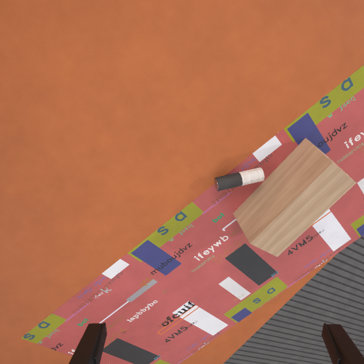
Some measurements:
> Answer this for the image: the block at (292,199) closer to the camera than the spot at (336,311)? True or false?
true
> For this image, determine the depth of the battery at (238,178). [cm] Tell me briefly.
The depth of the battery at (238,178) is 38.5 cm.
> Looking at this photo, what's the depth of the spot at (360,123) in cm? Tell me briefly.
The scene depth at the spot at (360,123) is 40.2 cm.
> What's the depth of the spot at (216,214) in this frame in cm? Answer in a sentence.
The distance between the lens and the spot at (216,214) is 42.3 cm.
> Could you check which is nearer to the camera, the spot at (12,328) or the spot at (303,87)? Answer in a sentence.
Checking the spot at (12,328) against the spot at (303,87), the one with less depth is the spot at (303,87).
> The battery at (238,178) and the block at (292,199): distance in cm? Answer in a sentence.
Measured point to point, the battery at (238,178) and the block at (292,199) are 5.5 cm apart.
> Let me check the distance from the spot at (12,328) to the spot at (303,87). [cm] Answer in a sentence.
Going straight from the spot at (12,328) to the spot at (303,87) covers 41.1 cm.
